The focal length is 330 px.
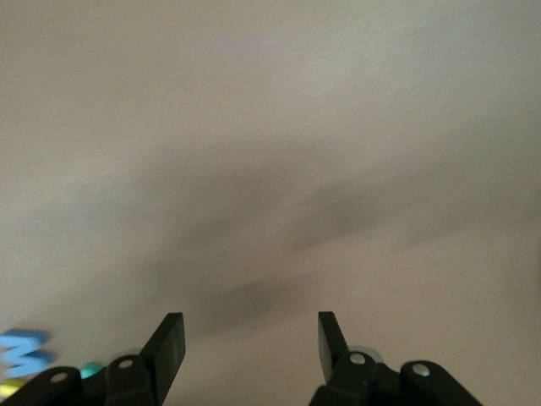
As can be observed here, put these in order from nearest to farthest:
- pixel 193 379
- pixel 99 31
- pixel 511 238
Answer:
pixel 99 31 → pixel 511 238 → pixel 193 379

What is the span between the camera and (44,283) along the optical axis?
247 mm

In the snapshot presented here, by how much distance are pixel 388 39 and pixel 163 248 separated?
203mm

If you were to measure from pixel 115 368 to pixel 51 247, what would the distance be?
0.17 metres

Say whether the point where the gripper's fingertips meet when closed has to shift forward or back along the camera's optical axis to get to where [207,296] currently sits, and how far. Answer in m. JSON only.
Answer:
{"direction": "forward", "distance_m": 0.080}

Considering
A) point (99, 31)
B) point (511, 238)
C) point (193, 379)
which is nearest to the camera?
point (99, 31)

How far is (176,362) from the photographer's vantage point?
141 mm

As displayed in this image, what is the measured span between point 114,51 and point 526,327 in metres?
0.35

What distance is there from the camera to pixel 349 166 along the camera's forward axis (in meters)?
0.22

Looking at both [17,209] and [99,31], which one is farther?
[17,209]

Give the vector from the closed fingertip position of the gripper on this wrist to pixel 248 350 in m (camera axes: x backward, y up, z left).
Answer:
(-0.090, -0.054, 0.008)

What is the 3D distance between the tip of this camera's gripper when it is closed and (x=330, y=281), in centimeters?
9.1

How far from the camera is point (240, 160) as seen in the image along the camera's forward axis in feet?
0.72

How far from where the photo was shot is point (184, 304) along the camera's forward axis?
0.25m

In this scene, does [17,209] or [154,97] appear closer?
[154,97]

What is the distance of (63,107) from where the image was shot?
216 millimetres

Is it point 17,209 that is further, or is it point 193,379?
point 193,379

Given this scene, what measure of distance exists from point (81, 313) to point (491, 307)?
1.017 feet

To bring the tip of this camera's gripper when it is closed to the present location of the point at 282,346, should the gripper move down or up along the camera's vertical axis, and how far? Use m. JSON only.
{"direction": "down", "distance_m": 0.050}

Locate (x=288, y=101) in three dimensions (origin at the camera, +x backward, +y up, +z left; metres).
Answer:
(-0.209, 0.066, -0.010)

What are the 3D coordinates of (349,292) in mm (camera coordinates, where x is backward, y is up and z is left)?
(-239, -64, -56)

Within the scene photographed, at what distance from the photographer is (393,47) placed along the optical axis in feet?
0.65

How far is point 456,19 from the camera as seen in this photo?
194mm

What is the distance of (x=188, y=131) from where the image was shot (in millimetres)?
216

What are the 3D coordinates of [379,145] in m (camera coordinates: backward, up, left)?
(-0.213, 0.039, -0.070)

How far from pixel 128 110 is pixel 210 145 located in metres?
0.06

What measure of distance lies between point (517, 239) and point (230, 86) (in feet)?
0.73
